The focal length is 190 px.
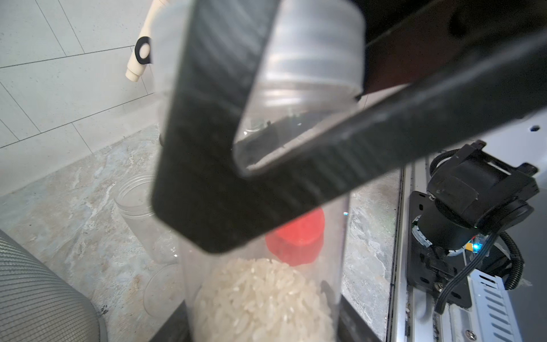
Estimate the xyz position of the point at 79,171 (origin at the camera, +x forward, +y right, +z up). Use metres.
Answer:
(0.428, -0.418, 0.017)

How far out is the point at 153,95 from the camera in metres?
0.618

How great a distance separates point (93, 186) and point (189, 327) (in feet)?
1.545

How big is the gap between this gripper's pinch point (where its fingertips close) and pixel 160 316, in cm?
22.4

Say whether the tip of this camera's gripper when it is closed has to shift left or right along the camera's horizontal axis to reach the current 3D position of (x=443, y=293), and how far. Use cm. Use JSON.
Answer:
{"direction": "right", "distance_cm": 23.3}

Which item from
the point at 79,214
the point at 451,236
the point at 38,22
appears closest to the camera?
the point at 451,236

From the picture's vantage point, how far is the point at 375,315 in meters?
0.249

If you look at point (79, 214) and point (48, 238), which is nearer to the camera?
point (48, 238)

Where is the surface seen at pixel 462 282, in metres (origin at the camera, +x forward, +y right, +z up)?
(0.273, 0.284, -0.138)

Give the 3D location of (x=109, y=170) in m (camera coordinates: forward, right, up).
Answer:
(0.433, -0.354, 0.020)

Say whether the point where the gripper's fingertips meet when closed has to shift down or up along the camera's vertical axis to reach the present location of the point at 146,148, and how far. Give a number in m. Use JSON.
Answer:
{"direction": "up", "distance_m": 0.125}

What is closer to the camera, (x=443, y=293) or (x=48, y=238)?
(x=443, y=293)

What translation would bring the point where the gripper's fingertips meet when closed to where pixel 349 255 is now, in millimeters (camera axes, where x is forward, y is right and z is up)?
(209, 135, -64)

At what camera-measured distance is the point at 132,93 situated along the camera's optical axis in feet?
1.855

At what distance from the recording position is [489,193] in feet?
0.732

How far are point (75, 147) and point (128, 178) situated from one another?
8.62 inches

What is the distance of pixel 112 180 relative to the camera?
0.410 meters

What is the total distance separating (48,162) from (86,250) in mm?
307

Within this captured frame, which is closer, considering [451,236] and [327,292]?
[327,292]

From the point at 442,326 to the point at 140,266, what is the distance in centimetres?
41.7

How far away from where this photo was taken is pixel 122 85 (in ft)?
1.767

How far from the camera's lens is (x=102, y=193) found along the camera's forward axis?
383 mm

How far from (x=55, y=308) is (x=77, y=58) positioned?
21.14 inches

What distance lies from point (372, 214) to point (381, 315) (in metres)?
0.163

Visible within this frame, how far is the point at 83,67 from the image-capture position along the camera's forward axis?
1.511 ft

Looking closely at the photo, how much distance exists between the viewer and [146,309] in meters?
0.244

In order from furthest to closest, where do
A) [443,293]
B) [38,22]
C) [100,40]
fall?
[100,40] → [38,22] → [443,293]
